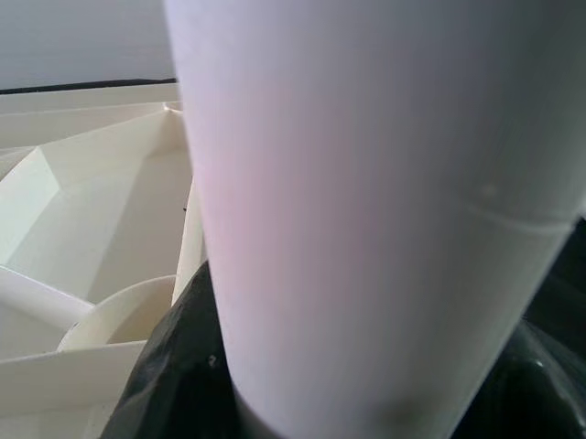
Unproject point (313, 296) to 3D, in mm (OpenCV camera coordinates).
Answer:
(3, 12, 53)

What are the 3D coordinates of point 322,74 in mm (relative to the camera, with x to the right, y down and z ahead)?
(3, -15, 39)

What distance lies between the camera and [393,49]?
0.122 ft

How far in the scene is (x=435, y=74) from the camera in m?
0.038

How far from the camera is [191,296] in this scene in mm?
69

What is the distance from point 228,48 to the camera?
42 mm

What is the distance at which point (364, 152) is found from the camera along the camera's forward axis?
4.2 centimetres

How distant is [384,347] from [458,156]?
1.21 inches

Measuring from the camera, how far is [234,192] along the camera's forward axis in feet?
0.169

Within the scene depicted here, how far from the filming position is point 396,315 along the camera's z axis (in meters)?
0.053

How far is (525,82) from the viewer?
0.126 ft

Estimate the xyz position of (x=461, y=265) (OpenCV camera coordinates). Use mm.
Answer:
(23, 7, 50)

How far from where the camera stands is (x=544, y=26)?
36mm

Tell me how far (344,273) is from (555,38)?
1.37 inches
